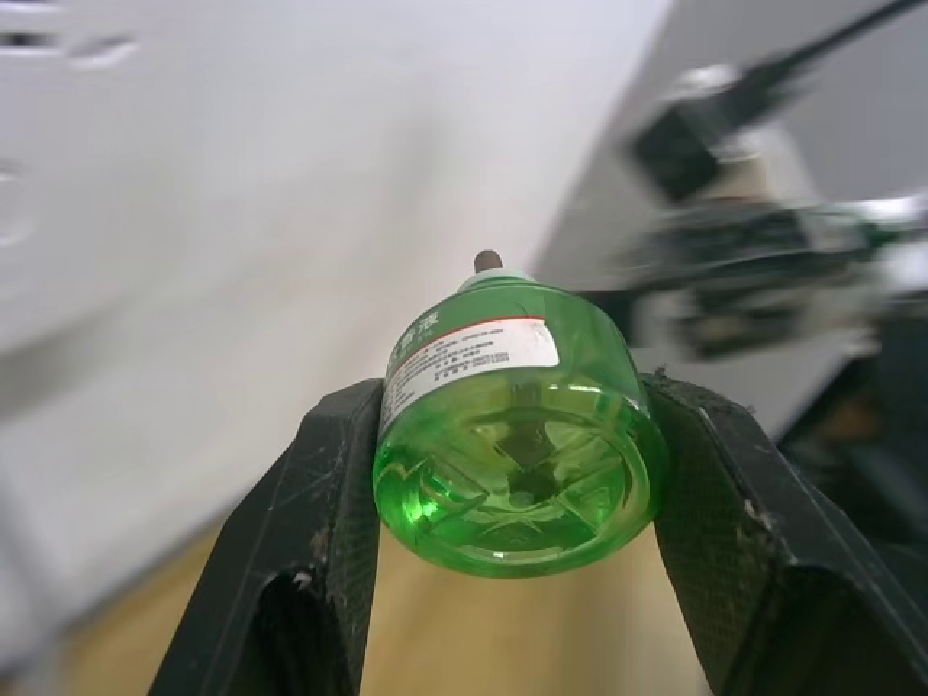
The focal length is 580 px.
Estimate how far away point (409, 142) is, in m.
0.275
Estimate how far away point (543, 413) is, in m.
0.075
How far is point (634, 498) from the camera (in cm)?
8.2
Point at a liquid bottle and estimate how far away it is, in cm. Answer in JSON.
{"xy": [519, 464], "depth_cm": 8.0}
